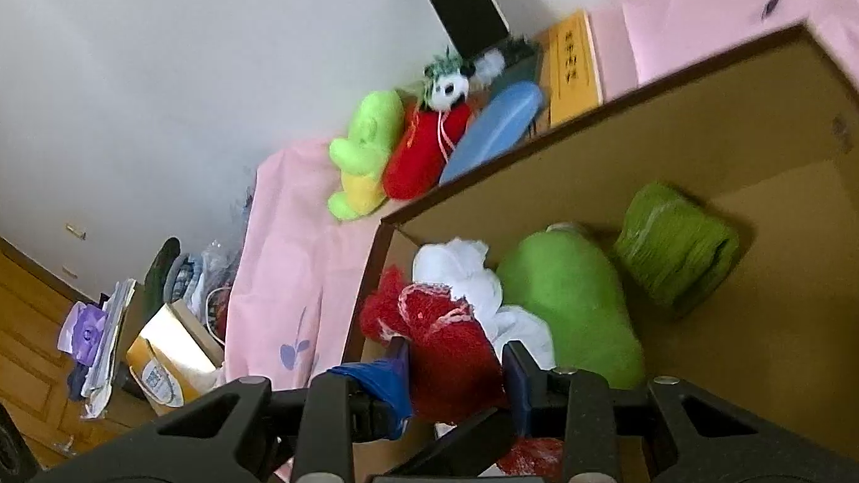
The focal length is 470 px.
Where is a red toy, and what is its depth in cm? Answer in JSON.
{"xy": [431, 135], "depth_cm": 50.2}
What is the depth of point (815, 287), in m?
0.192
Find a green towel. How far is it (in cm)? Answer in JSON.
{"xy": [677, 250], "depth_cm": 23.0}
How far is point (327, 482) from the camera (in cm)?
5.6
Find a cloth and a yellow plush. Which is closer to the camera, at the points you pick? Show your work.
Cloth: at (455, 264), depth ≈ 23.4 cm
Yellow plush: at (362, 155), depth ≈ 51.5 cm
Depths: 23.4 < 51.5
Answer: cloth
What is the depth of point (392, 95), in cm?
57.1
